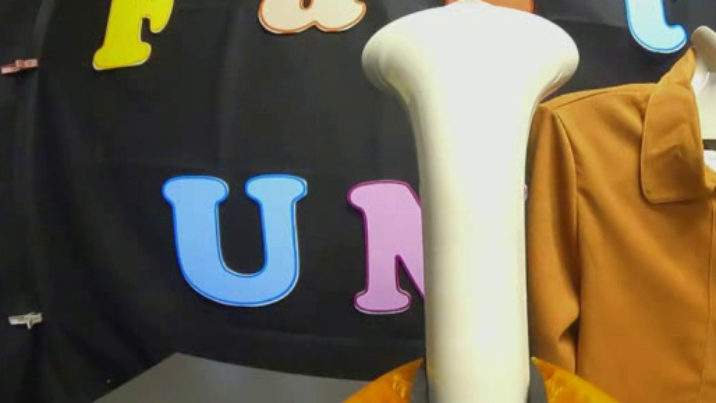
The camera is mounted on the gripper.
Locate an orange shirt and estimate the distance from the camera (inches).
=> (709,272), 13 inches
Q: distance between the spot at pixel (321,248) and the spot at pixel (265,116)? A rough figure will do.
=> 13 inches
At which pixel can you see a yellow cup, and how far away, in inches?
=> not in this picture
